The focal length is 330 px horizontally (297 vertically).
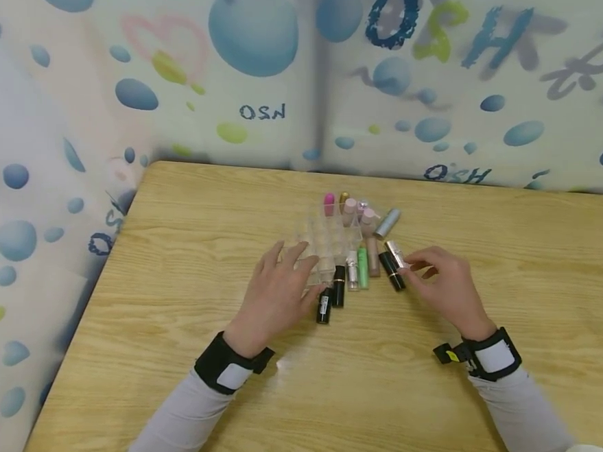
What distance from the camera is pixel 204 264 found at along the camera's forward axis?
59.2 cm

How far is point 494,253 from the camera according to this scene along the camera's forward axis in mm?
603

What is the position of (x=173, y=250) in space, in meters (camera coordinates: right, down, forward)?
(-0.235, 0.049, 0.609)

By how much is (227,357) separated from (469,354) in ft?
1.05

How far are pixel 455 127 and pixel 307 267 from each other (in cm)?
36.9

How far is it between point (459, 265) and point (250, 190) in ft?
1.38

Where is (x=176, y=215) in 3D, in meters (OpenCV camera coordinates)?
(-0.241, -0.022, 0.644)

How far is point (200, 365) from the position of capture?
1.296 ft

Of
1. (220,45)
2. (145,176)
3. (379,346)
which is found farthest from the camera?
(145,176)

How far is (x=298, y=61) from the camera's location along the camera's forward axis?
0.48m

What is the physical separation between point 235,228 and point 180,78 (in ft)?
0.96

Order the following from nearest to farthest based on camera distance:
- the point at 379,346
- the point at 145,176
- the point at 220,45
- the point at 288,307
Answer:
the point at 288,307 < the point at 220,45 < the point at 379,346 < the point at 145,176

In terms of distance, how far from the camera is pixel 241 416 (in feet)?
1.55

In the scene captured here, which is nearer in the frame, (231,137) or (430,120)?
(430,120)

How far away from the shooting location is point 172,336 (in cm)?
52.1

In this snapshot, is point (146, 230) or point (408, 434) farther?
point (146, 230)

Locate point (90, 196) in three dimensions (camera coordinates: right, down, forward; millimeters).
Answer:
(-335, -53, 536)

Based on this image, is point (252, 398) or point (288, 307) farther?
point (252, 398)

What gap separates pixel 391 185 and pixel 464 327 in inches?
13.87

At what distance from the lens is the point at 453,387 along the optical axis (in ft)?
1.57

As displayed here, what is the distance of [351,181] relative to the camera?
68.8cm

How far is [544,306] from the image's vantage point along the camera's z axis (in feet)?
1.80

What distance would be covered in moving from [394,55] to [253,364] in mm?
496
